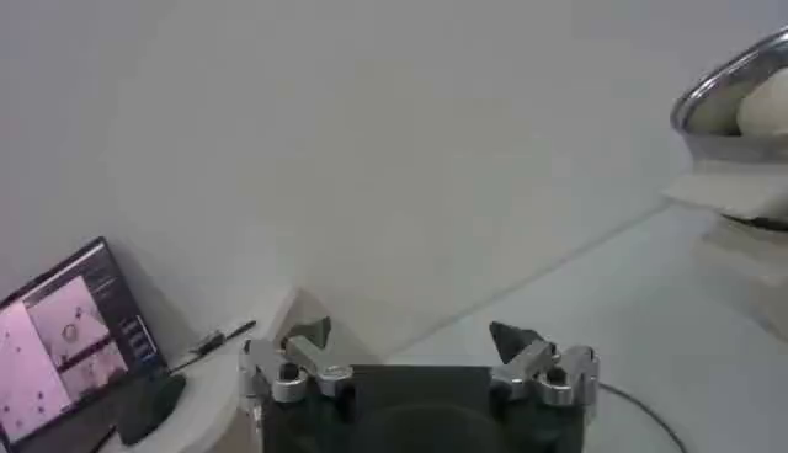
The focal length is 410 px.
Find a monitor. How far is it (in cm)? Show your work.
Pixel: (78, 344)
Edges: (24, 286), (88, 403)
Apparent size = √((88 − 24)² + (403 − 286)²) = 133 px
Physical size ≈ 23.4 cm
Distance from the camera = focal length × physical size ÷ apparent size = 410 × 23.4 ÷ 133 = 72.1 cm
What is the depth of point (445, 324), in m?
0.721
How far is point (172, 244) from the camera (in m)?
0.693
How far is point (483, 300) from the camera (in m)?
0.707
